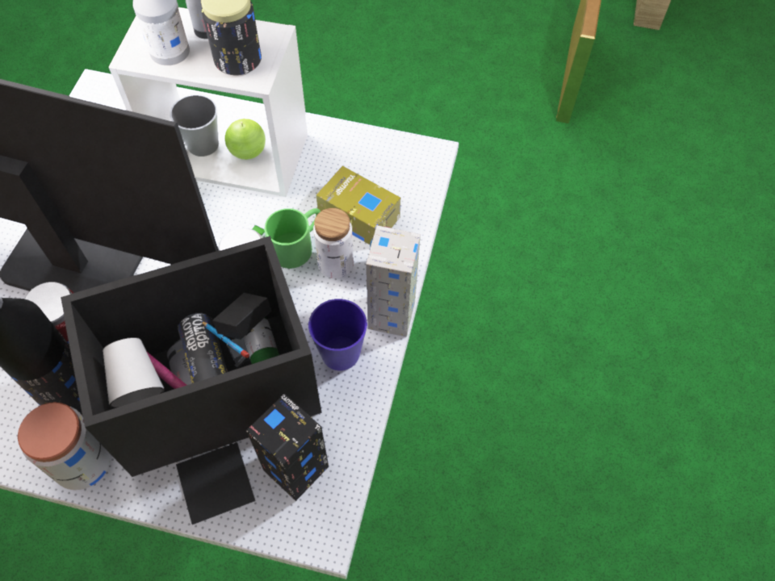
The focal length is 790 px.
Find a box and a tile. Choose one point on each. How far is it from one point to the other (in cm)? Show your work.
Box: at (391, 280), depth: about 115.8 cm
Tile: at (215, 482), depth: about 118.3 cm
Difference in the image plane: about 40.3 cm
Depth difference = 118.3 - 115.8 = 2.5 cm
Distance = sqrt(difference in the image plane^2 + depth difference^2) = sqrt(40.3^2 + 2.5^2) = 40.4 cm
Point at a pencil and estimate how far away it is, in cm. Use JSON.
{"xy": [226, 340], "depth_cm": 112.3}
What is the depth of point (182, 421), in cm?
108.6
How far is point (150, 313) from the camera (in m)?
1.18
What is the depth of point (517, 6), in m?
2.96
